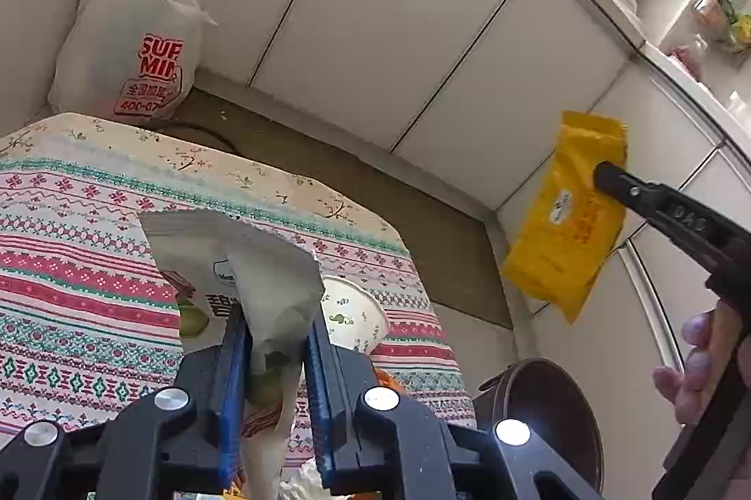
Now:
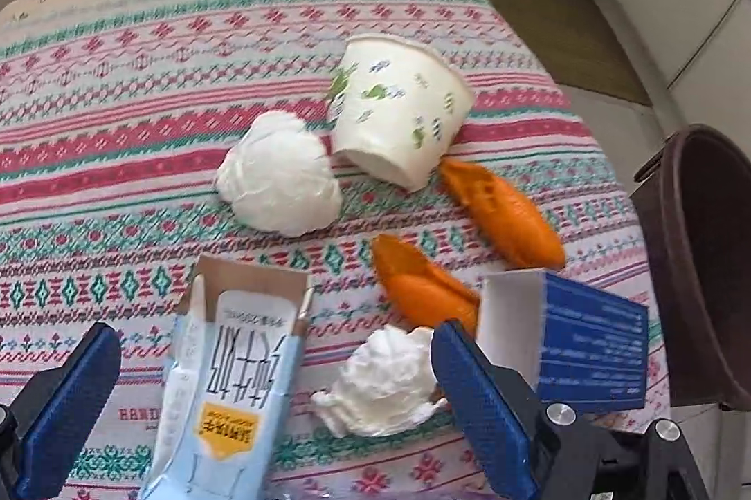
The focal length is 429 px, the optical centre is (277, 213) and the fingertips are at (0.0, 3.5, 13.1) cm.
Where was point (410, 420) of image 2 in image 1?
out of view
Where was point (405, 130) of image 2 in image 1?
[350, 345]
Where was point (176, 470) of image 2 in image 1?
out of view
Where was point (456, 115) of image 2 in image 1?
[377, 339]
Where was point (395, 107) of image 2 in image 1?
[347, 330]
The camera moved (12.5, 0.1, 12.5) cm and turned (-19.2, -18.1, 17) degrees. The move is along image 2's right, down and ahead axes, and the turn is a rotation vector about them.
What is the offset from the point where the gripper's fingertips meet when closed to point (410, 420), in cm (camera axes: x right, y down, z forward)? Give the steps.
Match in image 1: out of view, so can't triangulate
Depth ≈ 16.6 cm
Right of the camera ≈ 5.9 cm
Down from the camera ≈ 9.1 cm
Offset = (right, down, depth) - fingertips = (5.9, 9.1, 16.6) - (0.0, 3.5, 13.1) = (5.9, 5.6, 3.5) cm
If I closed now, would that point be between the fingertips? no
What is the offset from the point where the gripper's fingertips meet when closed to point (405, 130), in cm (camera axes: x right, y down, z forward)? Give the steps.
Match in image 1: (350, 345)
Lens distortion: small
With the camera's turn undone = (350, 345) rotated by (19.2, 18.1, -17) degrees = (514, 154)
Shift in x = 514 - 405 = 109 px
Pixels from centre = 514 - 277 = 237 px
Depth = (focal length × move right - pixels from centre × move ahead) / shift = (429 × 12.5 - 237 × 12.5) / 109 = (5362.5 - 2962.5) / 109 = 2400 / 109 = 22.0 cm
Right of the camera ≈ 6.9 cm
Down from the camera ≈ -4.5 cm
Offset = (right, down, depth) - fingertips = (6.9, -4.5, 22.0) - (0.0, 3.5, 13.1) = (6.9, -8.0, 8.9) cm
If I closed now, would that point be between the fingertips? no
